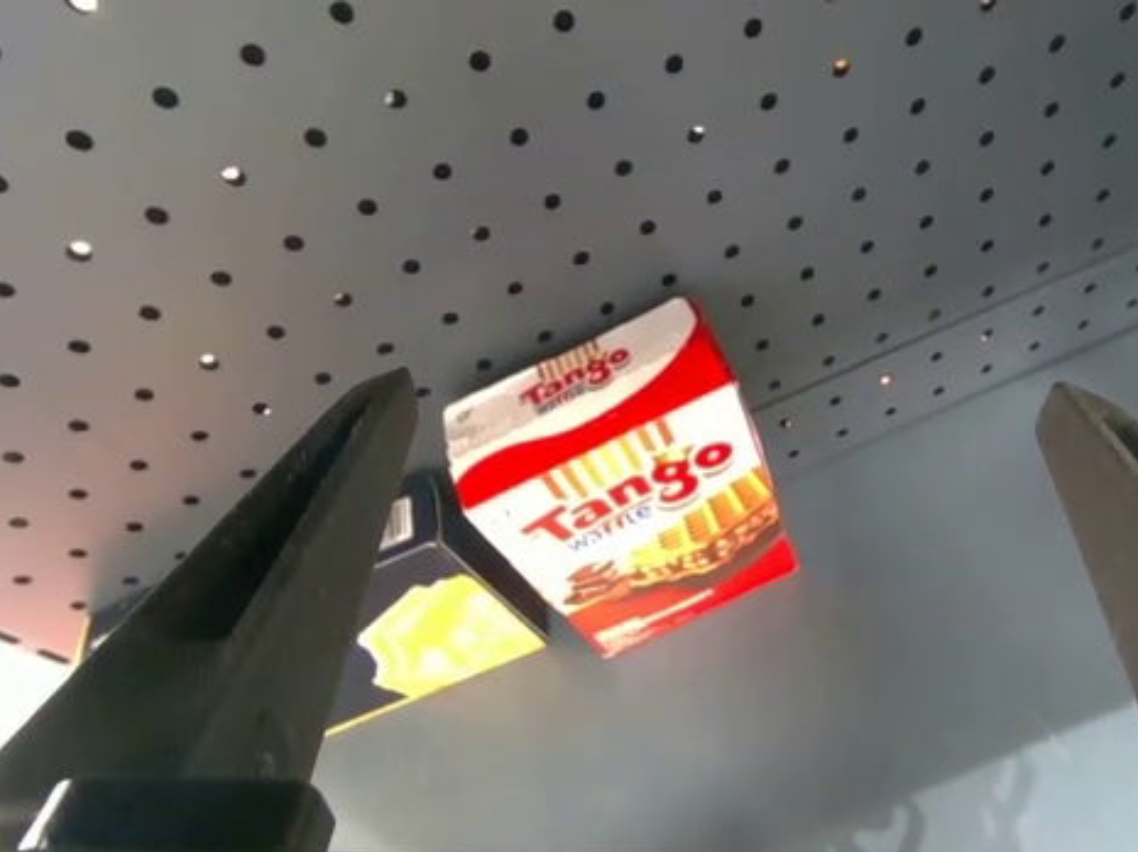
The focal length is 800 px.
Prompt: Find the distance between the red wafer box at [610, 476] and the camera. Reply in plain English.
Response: Roughly 272 millimetres from the viewpoint.

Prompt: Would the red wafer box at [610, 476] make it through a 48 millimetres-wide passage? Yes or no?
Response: No.

